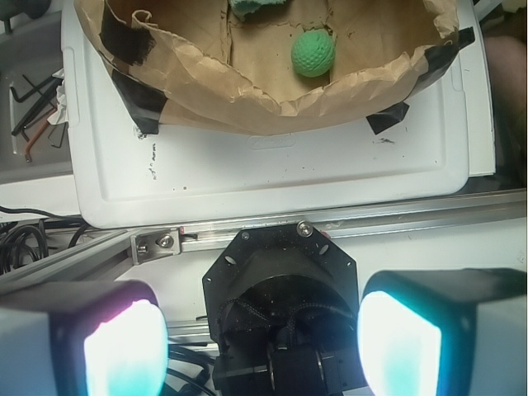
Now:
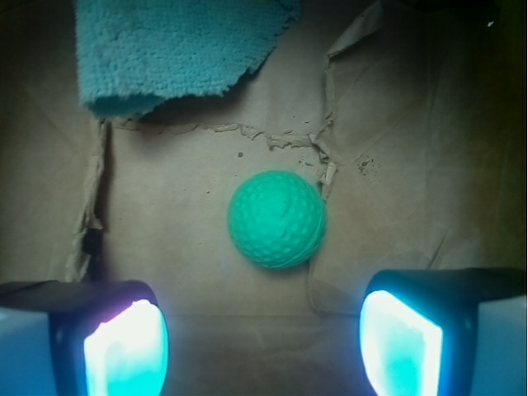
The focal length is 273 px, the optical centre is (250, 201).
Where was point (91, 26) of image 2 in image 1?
out of view
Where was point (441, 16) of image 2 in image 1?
out of view
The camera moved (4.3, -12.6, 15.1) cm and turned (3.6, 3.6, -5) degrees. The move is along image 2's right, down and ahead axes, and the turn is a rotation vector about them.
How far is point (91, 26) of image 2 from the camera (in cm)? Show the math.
Match in image 1: out of view, so can't triangulate
Estimated depth ~ 8.8 cm
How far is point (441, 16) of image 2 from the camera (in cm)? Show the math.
Match in image 1: out of view, so can't triangulate
Estimated depth ~ 11.2 cm
